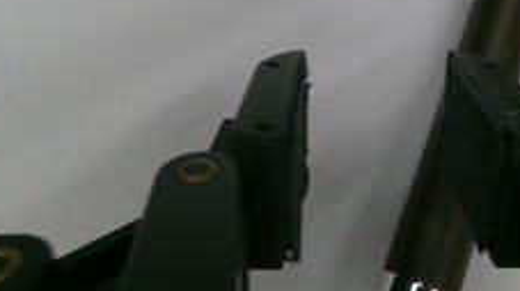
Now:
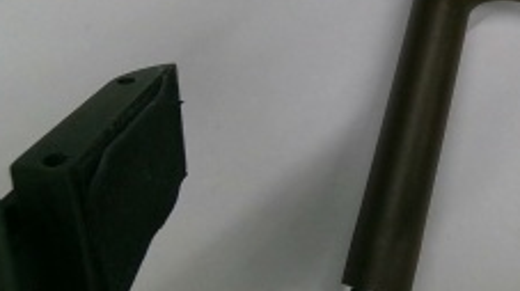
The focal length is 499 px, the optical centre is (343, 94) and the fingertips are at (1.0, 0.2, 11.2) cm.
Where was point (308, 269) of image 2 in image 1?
[345, 250]
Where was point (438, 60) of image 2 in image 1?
[510, 31]
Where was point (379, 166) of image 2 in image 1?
[435, 144]
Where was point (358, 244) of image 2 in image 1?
[405, 228]
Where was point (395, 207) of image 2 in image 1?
[451, 190]
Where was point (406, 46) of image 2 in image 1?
[474, 16]
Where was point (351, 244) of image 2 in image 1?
[398, 227]
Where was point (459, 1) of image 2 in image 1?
out of view
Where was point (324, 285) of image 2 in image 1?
[362, 269]
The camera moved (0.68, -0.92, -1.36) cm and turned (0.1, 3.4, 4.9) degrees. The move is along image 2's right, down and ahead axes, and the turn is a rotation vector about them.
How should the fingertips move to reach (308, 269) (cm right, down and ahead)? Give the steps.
In image 1: (345, 250)
Lens distortion: small
Without the rotation = (345, 250) rotated by (-0.1, -3.4, -4.9) degrees = (329, 252)
Parallax in x = 329 − 308 = 21 px
Pixels from centre = 329 − 343 = -14 px
Depth = (focal length × move right − pixels from centre × move ahead) / parallax = (499 × 0.68 − (-14) × (-1.36)) / 21 = (339.32 − 19.04) / 21 = 320.28 / 21 = 15.3 cm
Right of the camera = (x − centre x) × depth / focal length = (308 − 343) × 15.3 / 499 = -1.1 cm
Down from the camera = (y − centre y) × depth / focal length = (269 − 94) × 15.3 / 499 = 5.4 cm
Offset = (right, down, depth) − fingertips = (-1.1, 5.4, 15.3) − (1.0, 0.2, 11.2) = (-2.1, 5.2, 4.1) cm
Between the fingers? no
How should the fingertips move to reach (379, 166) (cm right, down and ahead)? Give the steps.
In image 1: (435, 144)
Lens distortion: small
Without the rotation = (435, 144) rotated by (-0.1, -3.4, -4.9) degrees = (409, 138)
Parallax in x = 409 − 379 = 30 px
Pixels from centre = 409 − 343 = 66 px
Depth = (focal length × move right − pixels from centre × move ahead) / parallax = (499 × 0.68 − 66 × (-1.36)) / 30 = (339.32 − (-89.76)) / 30 = 429.08 / 30 = 14.3 cm
Right of the camera = (x − centre x) × depth / focal length = (379 − 343) × 14.3 / 499 = 1.0 cm
Down from the camera = (y − centre y) × depth / focal length = (166 − 94) × 14.3 / 499 = 2.1 cm
Offset = (right, down, depth) − fingertips = (1.0, 2.1, 14.3) − (1.0, 0.2, 11.2) = (0.0, 1.9, 3.1) cm
Between the fingers? no
